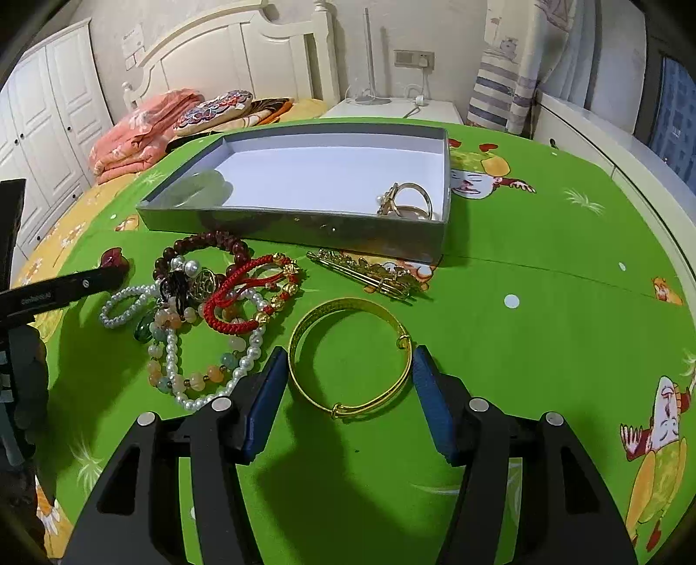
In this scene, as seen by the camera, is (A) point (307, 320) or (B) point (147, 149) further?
(B) point (147, 149)

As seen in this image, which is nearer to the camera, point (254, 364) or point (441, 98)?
point (254, 364)

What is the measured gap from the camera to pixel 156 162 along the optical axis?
0.924m

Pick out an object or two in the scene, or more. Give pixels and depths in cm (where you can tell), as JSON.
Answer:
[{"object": "gold bangle", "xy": [348, 354]}, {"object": "gold hairpin", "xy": [370, 272], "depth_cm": 15.7}, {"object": "green cartoon cloth", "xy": [544, 270], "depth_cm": 14.8}, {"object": "white nightstand", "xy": [392, 109], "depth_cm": 84.6}, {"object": "grey shallow box", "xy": [295, 228], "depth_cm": 16.9}]

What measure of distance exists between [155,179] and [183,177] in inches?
5.71

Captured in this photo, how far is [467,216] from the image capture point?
0.611 ft

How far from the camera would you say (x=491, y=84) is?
0.602 metres

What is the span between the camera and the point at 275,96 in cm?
105.8

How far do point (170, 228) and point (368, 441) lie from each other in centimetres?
24.4

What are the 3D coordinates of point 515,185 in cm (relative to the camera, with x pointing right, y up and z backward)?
(16.2, 9.9, -21.2)

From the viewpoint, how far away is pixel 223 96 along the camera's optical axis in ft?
2.835

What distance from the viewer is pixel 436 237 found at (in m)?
0.145

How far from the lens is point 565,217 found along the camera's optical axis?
18.1cm

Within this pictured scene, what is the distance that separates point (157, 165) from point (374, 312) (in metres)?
0.504

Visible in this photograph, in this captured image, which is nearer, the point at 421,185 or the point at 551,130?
the point at 421,185

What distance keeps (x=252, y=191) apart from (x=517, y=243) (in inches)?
9.21

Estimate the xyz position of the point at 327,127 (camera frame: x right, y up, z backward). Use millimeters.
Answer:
(-26, 181, -266)

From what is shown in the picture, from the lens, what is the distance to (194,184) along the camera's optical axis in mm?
251
